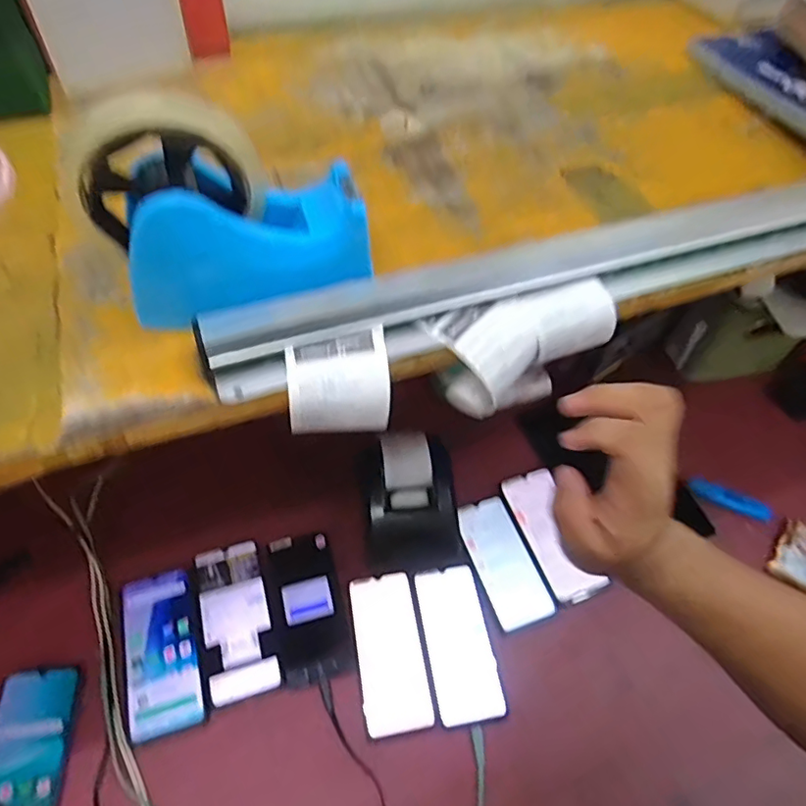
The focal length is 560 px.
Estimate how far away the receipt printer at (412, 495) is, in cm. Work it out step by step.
Opposite edges: (412, 432), (412, 573)
Physical size parallel to the image plane ≈ 16.9 cm
Apparent size = 573 - 432 = 141 px
Distance from the camera = focal length * physical size / apparent size = 560 * 16.9 / 141 = 67.1 cm
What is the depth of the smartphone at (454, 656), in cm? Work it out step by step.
Opposite edges: (441, 571), (476, 723)
Physical size parallel to the image plane ≈ 17.4 cm
Apparent size = sqrt((476 - 441)^2 + (723 - 571)^2) = 156 px
Distance from the camera = focal length * physical size / apparent size = 560 * 17.4 / 156 = 62.5 cm
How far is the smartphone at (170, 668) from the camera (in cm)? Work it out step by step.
Opposite edges: (149, 577), (167, 735)
Physical size parallel to the image plane ≈ 17.1 cm
Apparent size = sqrt((167 - 149)^2 + (735 - 577)^2) = 159 px
Distance from the camera = focal length * physical size / apparent size = 560 * 17.1 / 159 = 60.2 cm
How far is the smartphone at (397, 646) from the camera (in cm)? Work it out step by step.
Opposite edges: (373, 577), (401, 734)
Physical size parallel to the image plane ≈ 17.6 cm
Apparent size = sqrt((401 - 373)^2 + (734 - 577)^2) = 159 px
Distance from the camera = focal length * physical size / apparent size = 560 * 17.6 / 159 = 62.0 cm
